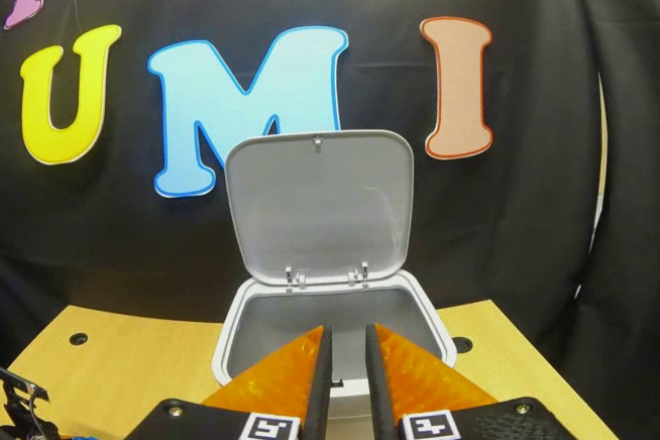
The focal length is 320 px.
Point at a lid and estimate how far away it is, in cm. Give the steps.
Location: (318, 184)
Opposite edges: (232, 213), (411, 202)
Span in the image = √((411 − 232)² + (213 − 202)²) = 179 px
Physical span ≈ 18.9 cm
Depth = focal length × physical span / span in the image = 320 × 18.9 / 179 = 33.8 cm
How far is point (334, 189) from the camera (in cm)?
32.2
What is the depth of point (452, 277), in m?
0.65
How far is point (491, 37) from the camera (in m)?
0.51
